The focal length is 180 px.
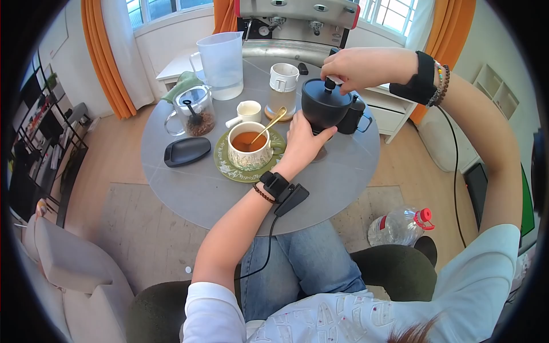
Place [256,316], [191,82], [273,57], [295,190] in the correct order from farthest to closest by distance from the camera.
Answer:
[273,57] > [191,82] > [256,316] > [295,190]

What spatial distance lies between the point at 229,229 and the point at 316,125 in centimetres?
23.8

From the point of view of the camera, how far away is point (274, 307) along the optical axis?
1.120 feet

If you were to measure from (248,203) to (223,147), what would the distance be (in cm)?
16.7

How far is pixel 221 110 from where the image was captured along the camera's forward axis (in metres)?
0.498

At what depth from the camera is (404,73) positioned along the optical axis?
13.2cm

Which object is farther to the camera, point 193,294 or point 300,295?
point 300,295

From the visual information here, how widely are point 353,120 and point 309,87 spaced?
0.214m

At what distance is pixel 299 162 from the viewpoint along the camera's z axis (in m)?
0.290

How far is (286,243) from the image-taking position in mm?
402

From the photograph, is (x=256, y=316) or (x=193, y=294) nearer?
(x=193, y=294)

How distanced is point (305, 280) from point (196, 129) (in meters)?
0.485

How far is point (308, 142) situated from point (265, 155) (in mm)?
102

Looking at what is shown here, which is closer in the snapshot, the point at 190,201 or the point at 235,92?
the point at 190,201

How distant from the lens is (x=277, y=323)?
0.670 ft

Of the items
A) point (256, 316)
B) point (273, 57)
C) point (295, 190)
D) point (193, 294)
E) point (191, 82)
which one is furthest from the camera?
point (273, 57)

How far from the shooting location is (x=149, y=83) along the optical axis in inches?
42.23

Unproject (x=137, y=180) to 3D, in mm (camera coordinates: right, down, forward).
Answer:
(-1036, 54, 996)

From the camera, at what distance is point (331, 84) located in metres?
0.261

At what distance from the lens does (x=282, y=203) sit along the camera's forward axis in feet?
1.024

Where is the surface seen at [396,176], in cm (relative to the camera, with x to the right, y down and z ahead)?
(96.6, 3.2, 119.1)

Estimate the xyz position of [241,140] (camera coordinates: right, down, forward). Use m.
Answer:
(-0.077, -0.071, 0.370)

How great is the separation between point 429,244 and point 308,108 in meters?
1.006
